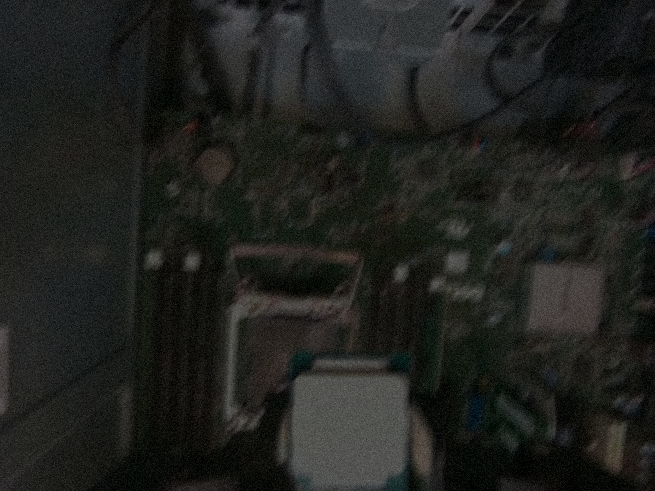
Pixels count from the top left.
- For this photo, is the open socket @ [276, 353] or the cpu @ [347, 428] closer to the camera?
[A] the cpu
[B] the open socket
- [A] the cpu
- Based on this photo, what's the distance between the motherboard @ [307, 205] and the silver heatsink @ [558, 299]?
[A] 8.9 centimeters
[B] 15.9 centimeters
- [B] 15.9 centimeters
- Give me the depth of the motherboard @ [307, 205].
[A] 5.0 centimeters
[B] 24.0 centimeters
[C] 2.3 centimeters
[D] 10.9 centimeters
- [B] 24.0 centimeters
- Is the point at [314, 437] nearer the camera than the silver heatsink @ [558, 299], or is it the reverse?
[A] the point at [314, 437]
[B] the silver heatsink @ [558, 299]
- [A] the point at [314, 437]
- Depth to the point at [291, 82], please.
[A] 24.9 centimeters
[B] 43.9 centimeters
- [A] 24.9 centimeters
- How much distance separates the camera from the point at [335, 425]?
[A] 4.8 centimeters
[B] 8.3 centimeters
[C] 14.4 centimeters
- [C] 14.4 centimeters
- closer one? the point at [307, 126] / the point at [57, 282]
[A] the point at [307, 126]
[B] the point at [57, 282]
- [B] the point at [57, 282]
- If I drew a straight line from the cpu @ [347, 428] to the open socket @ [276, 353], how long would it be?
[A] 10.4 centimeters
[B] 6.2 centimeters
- [A] 10.4 centimeters
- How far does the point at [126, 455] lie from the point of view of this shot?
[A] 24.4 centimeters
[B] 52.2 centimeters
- [A] 24.4 centimeters
